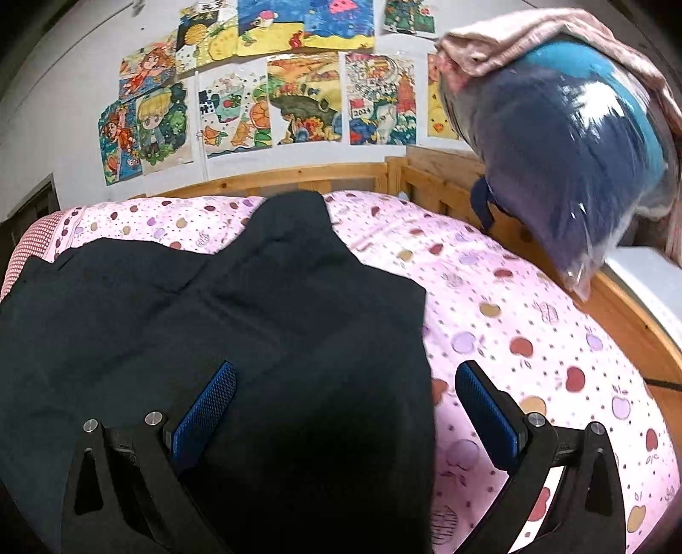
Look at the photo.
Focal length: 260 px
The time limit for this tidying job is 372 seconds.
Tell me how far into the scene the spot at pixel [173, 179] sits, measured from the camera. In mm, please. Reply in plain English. The photo places the spot at pixel [173, 179] at a depth of 824 mm.
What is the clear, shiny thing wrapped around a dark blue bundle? A clear plastic bag
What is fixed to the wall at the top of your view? Colorful drawings are fixed to the wall there.
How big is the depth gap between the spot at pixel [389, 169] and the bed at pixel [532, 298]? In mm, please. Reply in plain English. Compared with the bed at pixel [532, 298], the spot at pixel [389, 169] is farther from the lens by 672 mm.
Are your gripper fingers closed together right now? No, your gripper fingers are spread apart.
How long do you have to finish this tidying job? You have 372 seconds to finish it.
